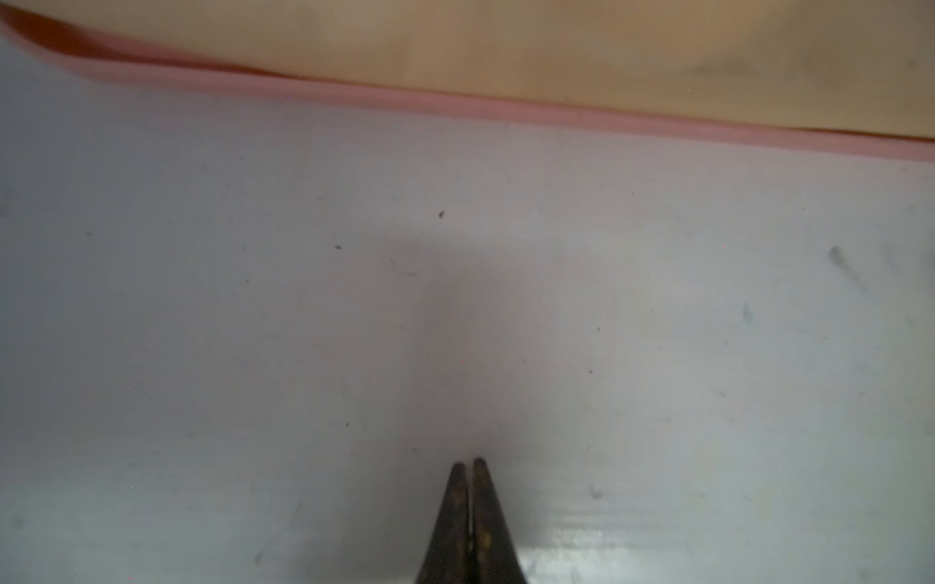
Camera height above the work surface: 10.0 cm
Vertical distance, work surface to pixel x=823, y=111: 1.5 cm
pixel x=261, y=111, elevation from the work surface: 0.0 cm
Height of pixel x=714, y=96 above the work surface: 1.5 cm
